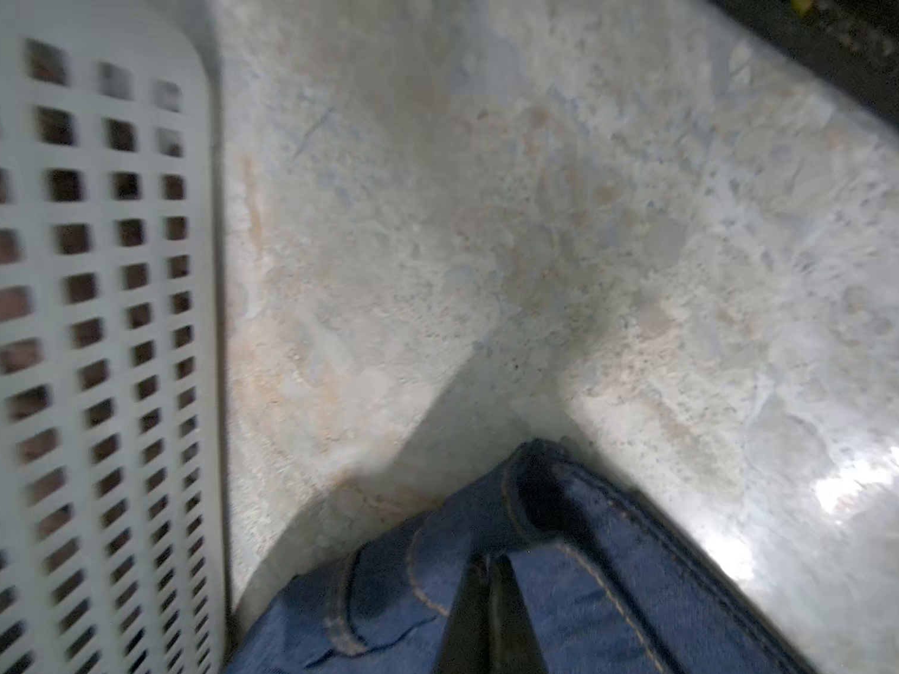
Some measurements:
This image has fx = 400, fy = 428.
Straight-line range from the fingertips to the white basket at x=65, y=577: 109 mm.
